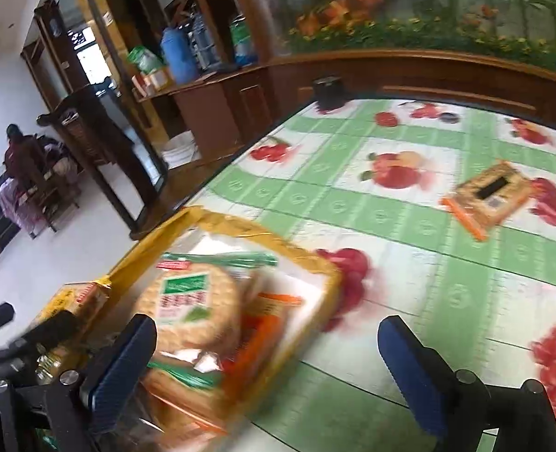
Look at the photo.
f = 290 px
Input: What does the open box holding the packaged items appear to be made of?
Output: It appears to be cardboard.
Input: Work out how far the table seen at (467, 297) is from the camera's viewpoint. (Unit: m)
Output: 0.183 m from the camera.
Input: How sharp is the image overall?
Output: The image is somewhat blurry, with soft detail throughout.
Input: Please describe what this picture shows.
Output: The picture shows an open box filled with packaged items beside a table with a green, white and red patterned covering, on which a small package lies, with dark gripper fingers visible in the foreground.
